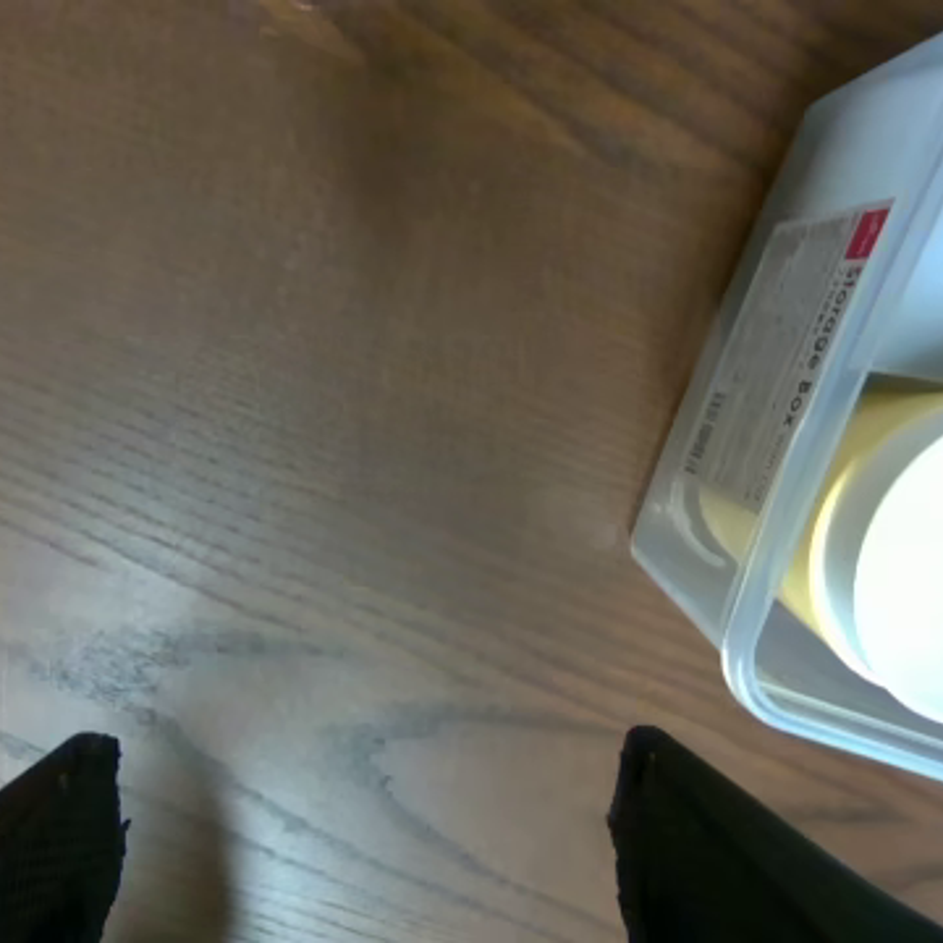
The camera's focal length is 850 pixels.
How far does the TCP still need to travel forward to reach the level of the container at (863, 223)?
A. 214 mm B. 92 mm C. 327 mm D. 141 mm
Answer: D
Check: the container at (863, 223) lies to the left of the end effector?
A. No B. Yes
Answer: A
